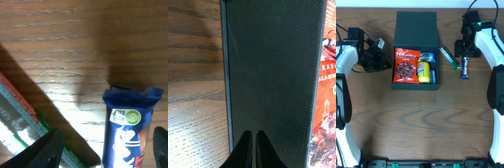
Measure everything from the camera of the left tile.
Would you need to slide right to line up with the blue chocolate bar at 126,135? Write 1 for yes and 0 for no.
1
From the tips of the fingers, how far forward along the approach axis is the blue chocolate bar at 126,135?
Roughly 0.006m.
